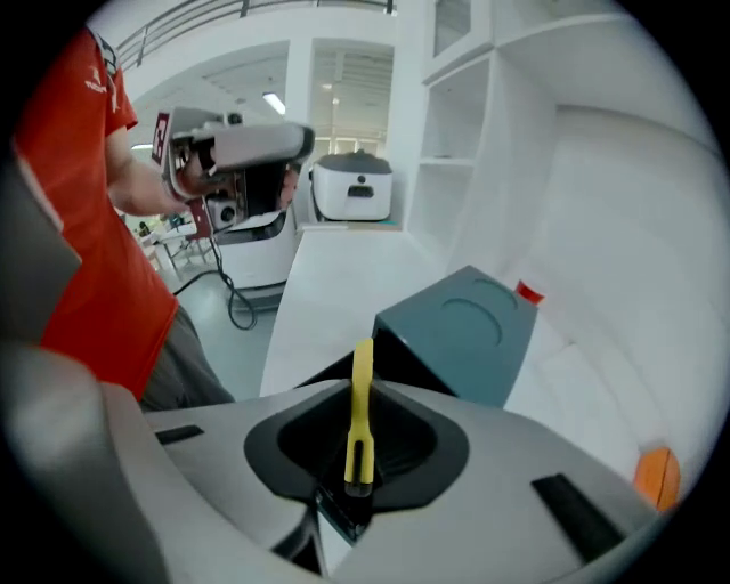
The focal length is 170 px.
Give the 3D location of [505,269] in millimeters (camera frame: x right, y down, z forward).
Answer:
(399, -58, 416)

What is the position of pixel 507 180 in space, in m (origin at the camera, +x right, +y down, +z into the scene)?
(0.289, -0.226, 0.261)

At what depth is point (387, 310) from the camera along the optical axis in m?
0.185

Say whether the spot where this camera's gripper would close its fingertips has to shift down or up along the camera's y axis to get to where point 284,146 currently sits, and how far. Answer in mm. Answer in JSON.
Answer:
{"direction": "up", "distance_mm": 163}

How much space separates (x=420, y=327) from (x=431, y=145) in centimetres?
54.3

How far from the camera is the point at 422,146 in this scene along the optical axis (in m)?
0.406

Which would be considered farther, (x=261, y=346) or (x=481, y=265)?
(x=261, y=346)

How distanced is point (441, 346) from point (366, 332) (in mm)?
113

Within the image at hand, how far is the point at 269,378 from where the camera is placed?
173 mm

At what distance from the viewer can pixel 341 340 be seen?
0.228 m

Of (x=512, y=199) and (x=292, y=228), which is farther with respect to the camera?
(x=292, y=228)

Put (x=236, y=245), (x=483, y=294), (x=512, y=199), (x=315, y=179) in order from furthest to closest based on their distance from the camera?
1. (x=315, y=179)
2. (x=236, y=245)
3. (x=512, y=199)
4. (x=483, y=294)

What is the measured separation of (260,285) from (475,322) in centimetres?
116.2

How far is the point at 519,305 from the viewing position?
0.717 ft

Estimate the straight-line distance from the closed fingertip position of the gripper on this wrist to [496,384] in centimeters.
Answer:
13.4

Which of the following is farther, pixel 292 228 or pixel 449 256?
pixel 292 228

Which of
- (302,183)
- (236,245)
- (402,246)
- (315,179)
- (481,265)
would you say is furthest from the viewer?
(302,183)

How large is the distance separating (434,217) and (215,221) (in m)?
0.591

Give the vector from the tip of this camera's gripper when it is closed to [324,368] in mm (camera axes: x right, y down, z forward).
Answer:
(-44, 41, 84)

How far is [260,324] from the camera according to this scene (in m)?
1.073

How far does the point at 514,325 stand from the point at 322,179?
1097mm

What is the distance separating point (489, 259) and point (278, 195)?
47.0 cm

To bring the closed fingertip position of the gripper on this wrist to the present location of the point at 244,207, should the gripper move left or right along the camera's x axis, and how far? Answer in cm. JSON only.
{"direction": "left", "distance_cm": 13.5}

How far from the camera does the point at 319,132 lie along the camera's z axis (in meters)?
4.228

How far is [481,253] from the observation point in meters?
0.370

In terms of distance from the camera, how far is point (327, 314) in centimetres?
26.3

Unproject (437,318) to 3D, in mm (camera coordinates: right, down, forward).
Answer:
(80, 33, 188)
